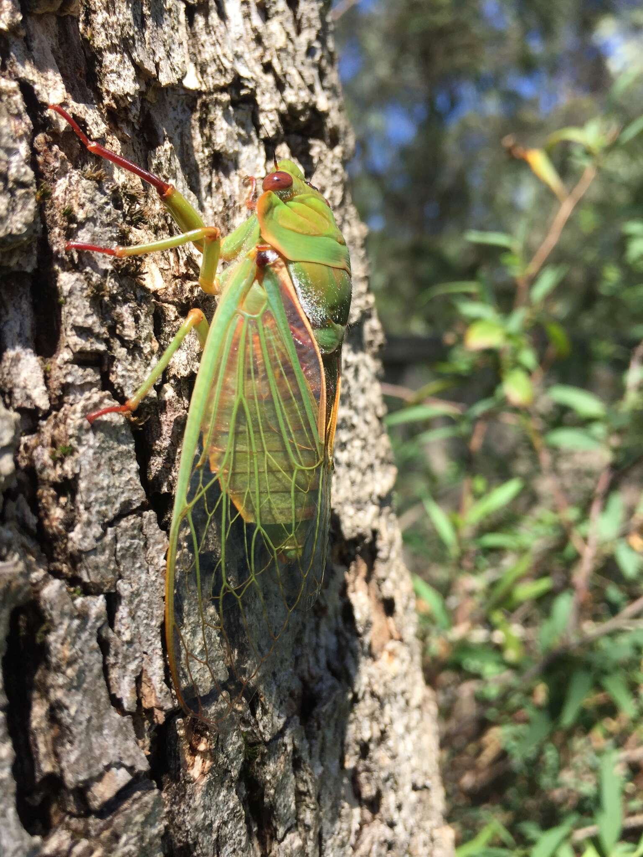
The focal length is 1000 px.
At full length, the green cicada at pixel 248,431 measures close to 2.2 inches.
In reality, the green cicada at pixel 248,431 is 0.9 inches wide.
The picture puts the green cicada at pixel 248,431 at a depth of 3.8 inches.
